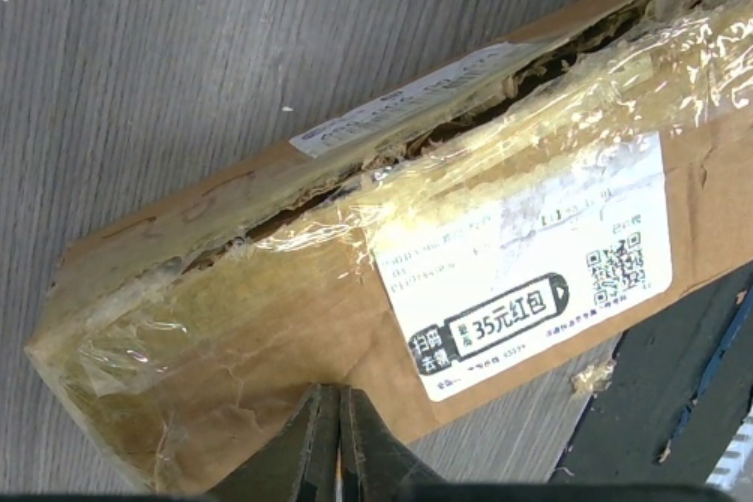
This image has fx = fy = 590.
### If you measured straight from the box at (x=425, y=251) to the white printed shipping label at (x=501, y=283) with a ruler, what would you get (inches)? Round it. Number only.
1

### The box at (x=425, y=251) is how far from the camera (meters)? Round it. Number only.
0.14

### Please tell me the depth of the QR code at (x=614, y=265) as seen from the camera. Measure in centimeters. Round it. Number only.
15

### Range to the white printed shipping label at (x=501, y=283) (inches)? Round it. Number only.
6

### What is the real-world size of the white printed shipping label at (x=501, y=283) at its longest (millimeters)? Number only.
75

